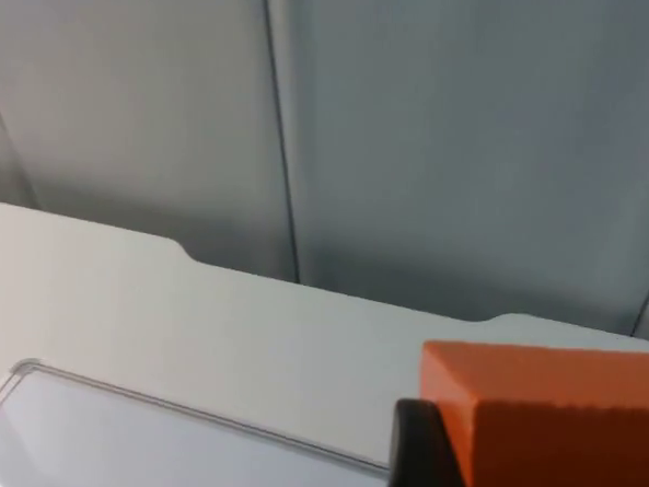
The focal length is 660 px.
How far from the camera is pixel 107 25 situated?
70.7 cm

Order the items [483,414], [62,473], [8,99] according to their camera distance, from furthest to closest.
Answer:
[8,99] → [62,473] → [483,414]

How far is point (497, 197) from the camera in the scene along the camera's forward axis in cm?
68.1

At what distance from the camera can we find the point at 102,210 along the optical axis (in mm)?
928

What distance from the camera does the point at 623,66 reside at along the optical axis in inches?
21.79

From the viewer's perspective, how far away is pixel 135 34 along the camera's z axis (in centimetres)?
70.3

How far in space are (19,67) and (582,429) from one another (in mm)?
838

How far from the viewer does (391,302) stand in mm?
843

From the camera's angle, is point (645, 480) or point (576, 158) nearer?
point (645, 480)

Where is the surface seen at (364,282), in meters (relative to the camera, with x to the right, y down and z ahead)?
(0.051, 0.050, 0.834)

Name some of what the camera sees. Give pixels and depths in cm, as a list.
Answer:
- partition wall [464, 130]: 64.3 cm
- orange cube [549, 426]: 9.1 cm

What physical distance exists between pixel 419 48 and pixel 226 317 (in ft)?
1.165

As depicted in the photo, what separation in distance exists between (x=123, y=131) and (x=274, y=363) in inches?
13.39

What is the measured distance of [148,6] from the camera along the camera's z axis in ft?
2.208

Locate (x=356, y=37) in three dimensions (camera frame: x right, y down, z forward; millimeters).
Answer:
(29, -187, 617)

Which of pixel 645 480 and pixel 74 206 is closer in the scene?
pixel 645 480

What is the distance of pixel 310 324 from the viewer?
740mm

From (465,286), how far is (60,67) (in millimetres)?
528
